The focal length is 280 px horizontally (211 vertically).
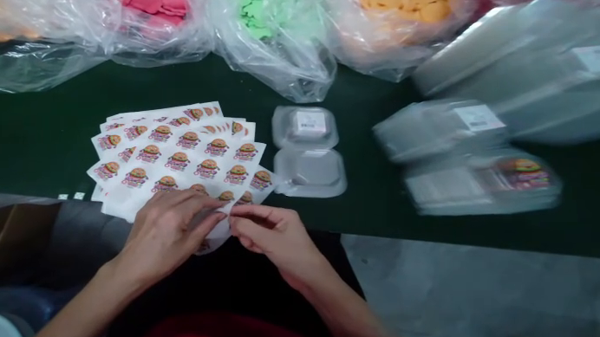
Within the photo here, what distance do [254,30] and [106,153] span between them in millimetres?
418

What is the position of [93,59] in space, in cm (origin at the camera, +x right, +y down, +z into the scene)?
(-38.4, -27.3, 40.6)

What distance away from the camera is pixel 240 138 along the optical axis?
433 millimetres

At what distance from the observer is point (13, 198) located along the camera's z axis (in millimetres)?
528

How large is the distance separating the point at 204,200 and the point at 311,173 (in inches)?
5.73

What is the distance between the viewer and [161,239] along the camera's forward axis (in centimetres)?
27.6

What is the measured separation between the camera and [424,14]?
0.57 m

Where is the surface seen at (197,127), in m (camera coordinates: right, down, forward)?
(-0.157, -0.083, 0.417)

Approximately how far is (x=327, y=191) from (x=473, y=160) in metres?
0.16

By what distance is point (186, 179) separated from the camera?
392 mm

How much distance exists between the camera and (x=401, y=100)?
56.5 cm

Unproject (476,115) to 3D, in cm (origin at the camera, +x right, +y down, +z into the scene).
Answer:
(19.0, -8.5, 38.9)

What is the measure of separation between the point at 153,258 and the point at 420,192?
36.0 centimetres

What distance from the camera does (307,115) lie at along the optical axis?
0.41 metres

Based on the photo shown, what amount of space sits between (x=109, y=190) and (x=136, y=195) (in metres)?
0.04

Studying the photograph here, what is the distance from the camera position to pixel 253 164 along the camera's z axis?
40.4 centimetres

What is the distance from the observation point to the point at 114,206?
353mm
